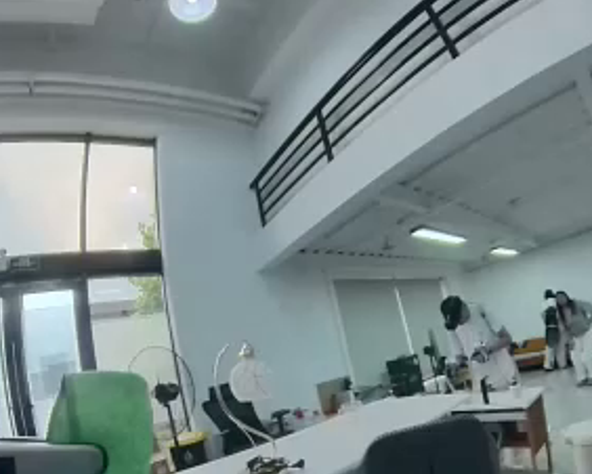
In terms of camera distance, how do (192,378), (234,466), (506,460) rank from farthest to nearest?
1. (192,378)
2. (506,460)
3. (234,466)

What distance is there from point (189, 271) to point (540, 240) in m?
6.33

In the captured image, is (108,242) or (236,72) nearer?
(108,242)

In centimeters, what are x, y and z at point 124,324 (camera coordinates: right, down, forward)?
(-203.0, 91.8, 349.1)

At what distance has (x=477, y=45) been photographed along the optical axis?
6.345 ft

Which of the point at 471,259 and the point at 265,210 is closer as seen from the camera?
the point at 265,210

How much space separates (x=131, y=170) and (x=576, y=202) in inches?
259.57

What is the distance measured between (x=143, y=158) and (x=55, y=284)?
205.9 centimetres

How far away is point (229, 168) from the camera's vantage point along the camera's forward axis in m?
4.77

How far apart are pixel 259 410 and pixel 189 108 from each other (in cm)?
413.0

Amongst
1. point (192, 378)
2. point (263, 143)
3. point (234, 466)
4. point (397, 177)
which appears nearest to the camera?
point (234, 466)

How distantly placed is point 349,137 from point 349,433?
284.5 cm

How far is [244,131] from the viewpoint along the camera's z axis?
17.020 ft

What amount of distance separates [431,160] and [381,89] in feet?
2.67

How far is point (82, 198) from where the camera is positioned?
3.79 m

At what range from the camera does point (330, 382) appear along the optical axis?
13.480 feet

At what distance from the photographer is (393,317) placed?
209.16 inches

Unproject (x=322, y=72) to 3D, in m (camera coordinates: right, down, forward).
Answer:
(0.262, -1.967, 3.779)

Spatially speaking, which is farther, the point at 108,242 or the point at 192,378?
the point at 108,242

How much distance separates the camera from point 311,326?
438.6 cm

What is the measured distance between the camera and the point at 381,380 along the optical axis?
4.61 m

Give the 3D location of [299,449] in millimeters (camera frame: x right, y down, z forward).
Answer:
(-10, 756, 975)

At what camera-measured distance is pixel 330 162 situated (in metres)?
3.24
